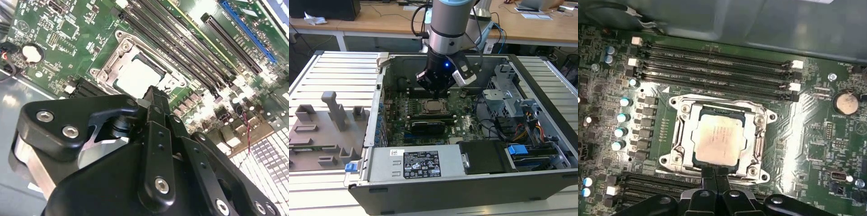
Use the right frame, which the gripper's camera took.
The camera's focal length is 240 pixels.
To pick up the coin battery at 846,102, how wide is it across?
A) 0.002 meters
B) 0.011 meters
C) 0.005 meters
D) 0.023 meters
D) 0.023 meters
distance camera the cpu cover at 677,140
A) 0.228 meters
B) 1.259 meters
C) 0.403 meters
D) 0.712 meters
A) 0.228 meters
